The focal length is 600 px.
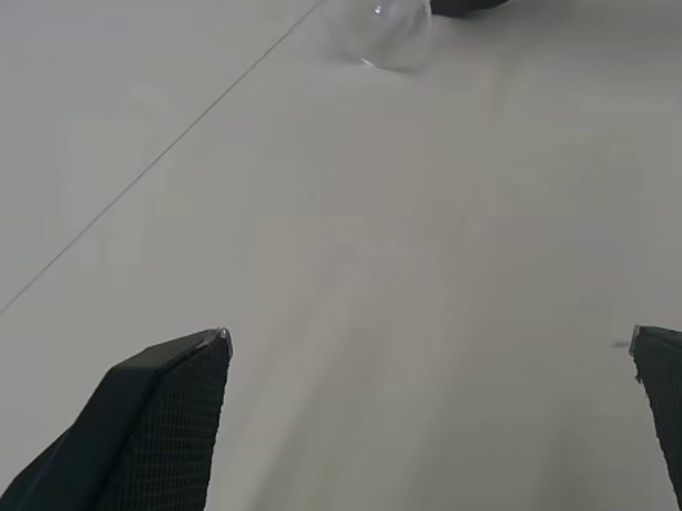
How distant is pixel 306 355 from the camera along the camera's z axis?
19.4 centimetres

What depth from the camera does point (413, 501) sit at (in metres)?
0.153

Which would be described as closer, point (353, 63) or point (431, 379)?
point (431, 379)

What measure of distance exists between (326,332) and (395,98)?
0.423 feet

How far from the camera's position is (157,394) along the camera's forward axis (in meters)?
0.073

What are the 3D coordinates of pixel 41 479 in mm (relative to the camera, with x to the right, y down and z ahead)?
(-30, 23, 62)

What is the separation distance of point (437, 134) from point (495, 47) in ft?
0.214

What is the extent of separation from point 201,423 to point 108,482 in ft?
0.082

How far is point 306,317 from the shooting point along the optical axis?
0.673ft

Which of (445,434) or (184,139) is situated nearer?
(445,434)

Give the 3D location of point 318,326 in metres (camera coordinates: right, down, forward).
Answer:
(-0.007, 0.024, 0.201)

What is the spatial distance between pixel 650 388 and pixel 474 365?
0.277ft

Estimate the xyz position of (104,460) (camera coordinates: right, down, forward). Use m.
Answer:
(-0.024, 0.021, 0.063)

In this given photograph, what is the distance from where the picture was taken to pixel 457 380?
6.85 inches

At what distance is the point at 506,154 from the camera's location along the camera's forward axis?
23.6 centimetres

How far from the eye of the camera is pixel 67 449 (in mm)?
64

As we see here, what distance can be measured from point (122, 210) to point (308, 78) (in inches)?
4.40

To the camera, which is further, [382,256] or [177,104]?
[177,104]

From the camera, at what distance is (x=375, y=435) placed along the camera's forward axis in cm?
17.0

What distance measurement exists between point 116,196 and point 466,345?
0.580 ft

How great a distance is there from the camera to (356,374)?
185 millimetres
